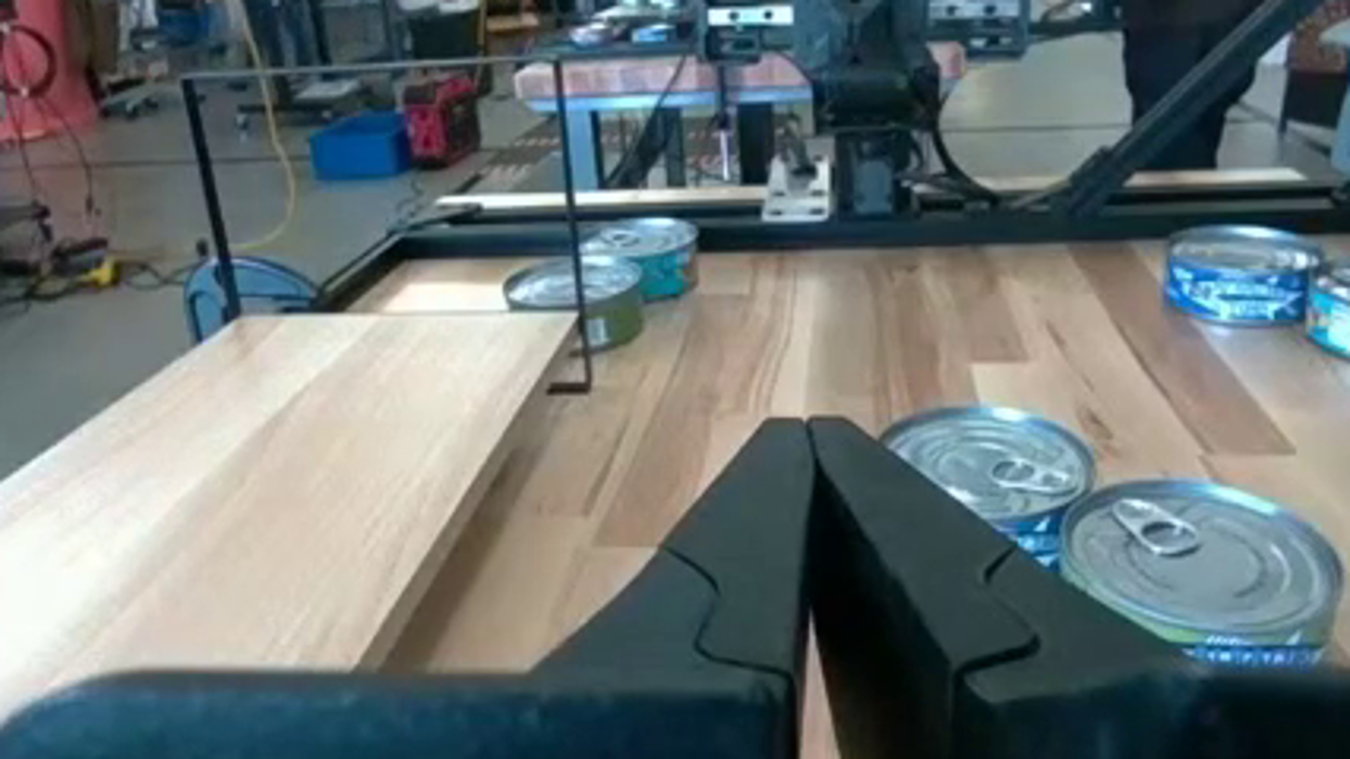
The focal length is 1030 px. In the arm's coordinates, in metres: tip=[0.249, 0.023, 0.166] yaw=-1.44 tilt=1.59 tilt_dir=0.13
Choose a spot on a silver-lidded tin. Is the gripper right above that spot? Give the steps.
Silver-lidded tin: at (1190, 551)
Going straight down, the gripper lands: below the picture
Error right in the picture: about 0.133 m
Error up in the picture: about 0.197 m
Picture right, in the arm's axes = (cos(yaw), sin(yaw)) = (cos(-1.44), sin(-1.44)) = (0.130, -0.991)
Picture up, in the arm's axes = (-sin(yaw), cos(yaw)) = (0.991, 0.130)
Move = error right * picture right + error up * picture up = 0.133 * (0.130, -0.991) + 0.197 * (0.991, 0.130) = (0.213, -0.106) m
New position = tip + move = (0.249, 0.023) + (0.213, -0.106) = (0.462, -0.083) m
Distance to move = sqrt(0.213^2 + (-0.106)^2) = 0.238 m
Lined up (within 0.02 m)? 0.238 >= 0.02, so no
